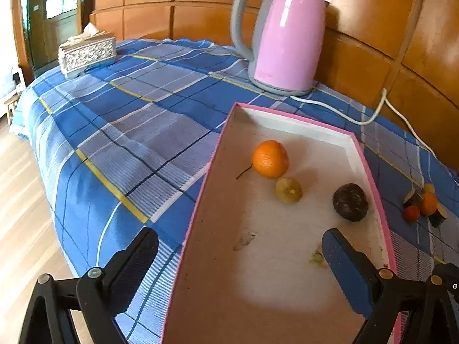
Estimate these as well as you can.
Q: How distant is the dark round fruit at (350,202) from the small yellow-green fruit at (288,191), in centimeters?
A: 7.0 centimeters
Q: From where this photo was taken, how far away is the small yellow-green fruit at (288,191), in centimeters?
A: 19.6 centimeters
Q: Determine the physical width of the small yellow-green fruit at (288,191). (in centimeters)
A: 2.7 centimeters
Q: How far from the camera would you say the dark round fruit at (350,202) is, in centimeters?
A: 19.4 centimeters
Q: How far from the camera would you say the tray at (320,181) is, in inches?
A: 9.4 inches
